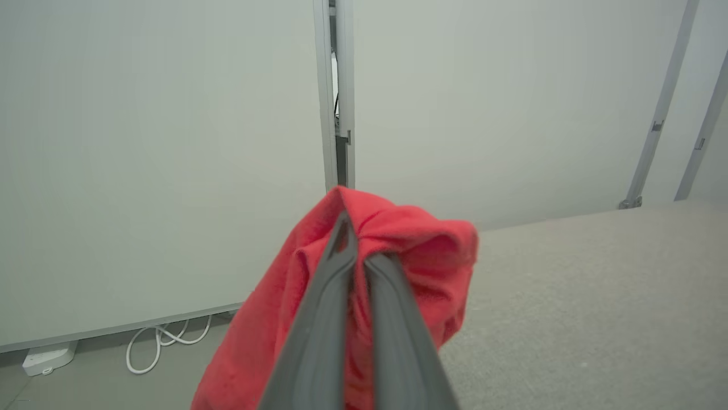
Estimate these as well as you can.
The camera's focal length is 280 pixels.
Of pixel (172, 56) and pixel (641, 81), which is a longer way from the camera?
pixel (641, 81)
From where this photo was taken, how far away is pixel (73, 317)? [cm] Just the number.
61.8
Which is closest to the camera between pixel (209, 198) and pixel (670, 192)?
pixel (209, 198)
